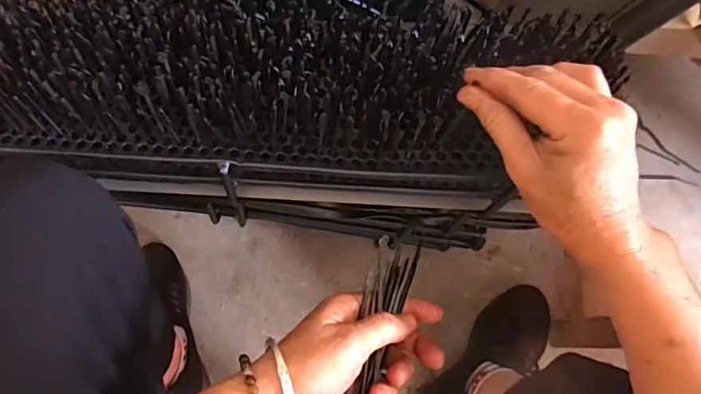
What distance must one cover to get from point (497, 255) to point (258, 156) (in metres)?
0.546

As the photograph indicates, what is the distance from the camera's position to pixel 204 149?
0.380 m

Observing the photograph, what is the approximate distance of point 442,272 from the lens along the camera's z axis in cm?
77.5

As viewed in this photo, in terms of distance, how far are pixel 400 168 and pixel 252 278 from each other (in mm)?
455

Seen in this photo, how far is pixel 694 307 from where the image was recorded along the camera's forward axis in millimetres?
285

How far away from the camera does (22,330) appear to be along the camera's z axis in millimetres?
297

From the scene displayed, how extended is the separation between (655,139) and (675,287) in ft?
2.416

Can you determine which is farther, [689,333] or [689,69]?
[689,69]

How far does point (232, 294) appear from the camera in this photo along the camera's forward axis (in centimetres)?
76.9

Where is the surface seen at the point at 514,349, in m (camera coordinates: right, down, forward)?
(0.222, 0.210, 0.730)

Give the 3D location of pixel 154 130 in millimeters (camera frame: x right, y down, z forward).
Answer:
(-153, -51, 374)

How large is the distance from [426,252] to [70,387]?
0.559m

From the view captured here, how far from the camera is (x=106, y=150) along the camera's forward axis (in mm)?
369

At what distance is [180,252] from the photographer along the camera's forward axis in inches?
30.25

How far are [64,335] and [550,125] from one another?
0.315m

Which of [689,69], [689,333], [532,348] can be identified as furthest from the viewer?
[689,69]

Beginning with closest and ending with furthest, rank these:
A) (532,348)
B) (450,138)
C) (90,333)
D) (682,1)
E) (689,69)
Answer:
(90,333)
(450,138)
(682,1)
(532,348)
(689,69)

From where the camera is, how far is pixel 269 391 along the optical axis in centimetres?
28.6

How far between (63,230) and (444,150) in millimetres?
281

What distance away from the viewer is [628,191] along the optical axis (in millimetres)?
292

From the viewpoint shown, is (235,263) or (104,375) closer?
(104,375)

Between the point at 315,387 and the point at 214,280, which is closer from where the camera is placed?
the point at 315,387

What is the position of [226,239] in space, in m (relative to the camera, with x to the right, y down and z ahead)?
(-0.200, 0.066, 0.783)
